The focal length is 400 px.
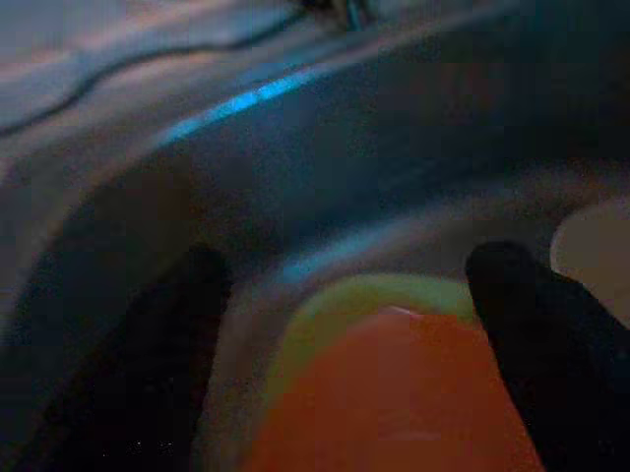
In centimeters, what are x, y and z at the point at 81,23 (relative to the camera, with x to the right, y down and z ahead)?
(-17.4, -16.0, 29.1)

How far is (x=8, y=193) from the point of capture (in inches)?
9.46

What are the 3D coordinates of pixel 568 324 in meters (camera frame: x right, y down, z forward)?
(0.041, 0.014, 0.066)

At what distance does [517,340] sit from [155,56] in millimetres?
322

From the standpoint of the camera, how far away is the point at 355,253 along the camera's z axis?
34.2 centimetres

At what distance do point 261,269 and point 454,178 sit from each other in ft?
0.59

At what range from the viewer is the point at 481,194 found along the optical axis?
34.6cm

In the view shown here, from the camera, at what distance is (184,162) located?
0.861 feet

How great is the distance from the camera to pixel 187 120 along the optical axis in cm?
25.4

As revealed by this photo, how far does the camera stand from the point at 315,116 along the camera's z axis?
27.8 centimetres

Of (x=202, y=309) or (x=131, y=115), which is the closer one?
(x=202, y=309)

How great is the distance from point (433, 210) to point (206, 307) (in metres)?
0.29

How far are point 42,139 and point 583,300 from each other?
324mm

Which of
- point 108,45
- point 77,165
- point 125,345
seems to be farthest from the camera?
point 108,45

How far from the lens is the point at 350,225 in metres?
0.34

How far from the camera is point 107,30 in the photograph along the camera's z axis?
29.5 cm

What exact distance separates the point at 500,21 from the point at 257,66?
0.17 meters

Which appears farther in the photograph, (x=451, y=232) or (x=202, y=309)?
(x=451, y=232)

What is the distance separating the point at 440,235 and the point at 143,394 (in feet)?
1.02

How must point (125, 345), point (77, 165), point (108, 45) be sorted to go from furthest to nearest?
point (108, 45), point (77, 165), point (125, 345)

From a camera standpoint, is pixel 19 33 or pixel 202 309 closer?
pixel 202 309

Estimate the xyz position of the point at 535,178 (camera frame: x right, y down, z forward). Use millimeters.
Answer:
(185, -53, 340)

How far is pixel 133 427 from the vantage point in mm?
59
